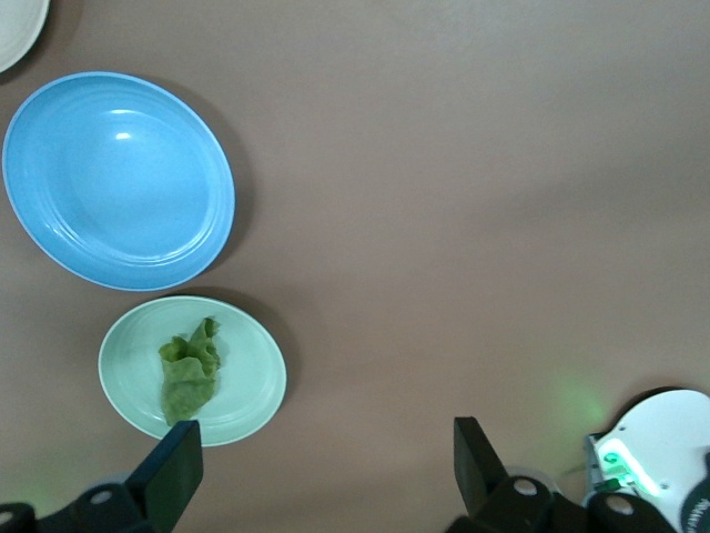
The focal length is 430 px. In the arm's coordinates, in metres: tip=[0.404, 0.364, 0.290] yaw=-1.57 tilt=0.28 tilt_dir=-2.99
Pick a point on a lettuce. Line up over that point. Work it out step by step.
Lettuce: pixel (189, 370)
Spot straight below the gripper: (331, 216)
Offset right in the picture ≈ -0.153 m
Offset up in the picture ≈ -0.153 m
Picture right, in the arm's axes = (cos(yaw), sin(yaw)) = (cos(-1.57), sin(-1.57)) = (0.001, -1.000)
Picture up, in the arm's axes = (-sin(yaw), cos(yaw)) = (1.000, 0.001)
Move = offset right × picture right + offset up × picture up = -0.153 × (0.001, -1.000) + (-0.153) × (1.000, 0.001) = (-0.153, 0.153) m
Goal = tip + move = (0.404, 0.364) + (-0.153, 0.153) = (0.251, 0.517) m
Distance to move = √((-0.153)² + 0.153²) = 0.216 m
Already lined up (within 0.02 m)? 0.216 ≥ 0.02, so no
